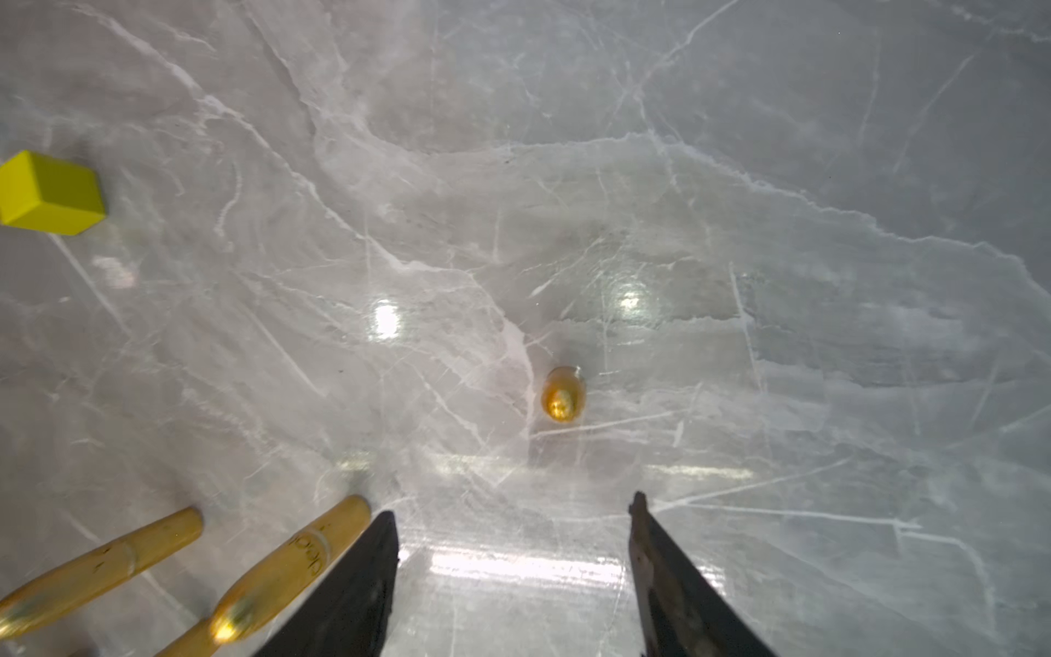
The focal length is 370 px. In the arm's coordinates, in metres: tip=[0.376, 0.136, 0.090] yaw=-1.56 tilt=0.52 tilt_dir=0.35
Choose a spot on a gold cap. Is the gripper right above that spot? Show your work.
Gold cap: pixel (562, 395)
Where the gripper would land: (548, 441)
Error right in the picture ≈ 0.008 m
Error up in the picture ≈ 0.026 m
Picture right, in the arm's axes = (cos(yaw), sin(yaw)) = (cos(-1.56), sin(-1.56)) = (0.011, -1.000)
Picture up, in the arm's axes = (-sin(yaw), cos(yaw)) = (1.000, 0.011)
Move = error right × picture right + error up × picture up = 0.008 × (0.011, -1.000) + 0.026 × (1.000, 0.011) = (0.026, -0.008) m
Target = tip + move = (0.376, 0.136) + (0.026, -0.008) = (0.402, 0.128) m
Distance to move = √(0.026² + (-0.008)²) = 0.027 m
Lined up (within 0.02 m)? 0.027 ≥ 0.02, so no
